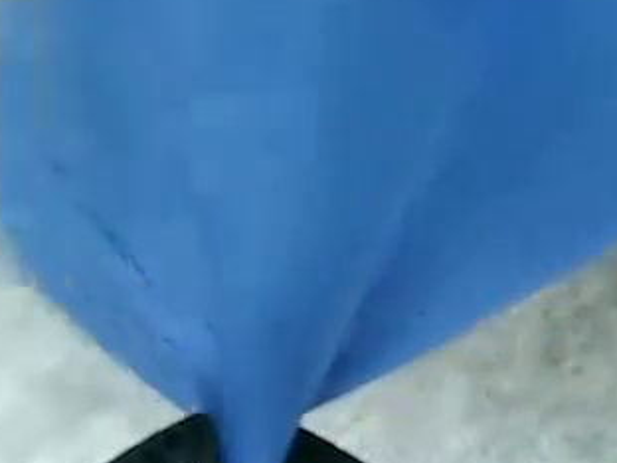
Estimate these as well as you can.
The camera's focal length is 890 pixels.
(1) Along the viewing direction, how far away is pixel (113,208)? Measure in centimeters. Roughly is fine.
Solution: 12 cm or so.
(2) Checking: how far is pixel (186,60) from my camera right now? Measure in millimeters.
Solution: It's about 110 mm away.
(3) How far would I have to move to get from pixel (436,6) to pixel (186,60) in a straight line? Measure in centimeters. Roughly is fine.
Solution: Around 3 cm, point to point.
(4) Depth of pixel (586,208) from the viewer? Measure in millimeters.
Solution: Depth: 131 mm.
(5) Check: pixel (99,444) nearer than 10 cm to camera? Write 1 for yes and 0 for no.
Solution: 0
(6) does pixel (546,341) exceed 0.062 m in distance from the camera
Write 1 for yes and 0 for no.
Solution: 1
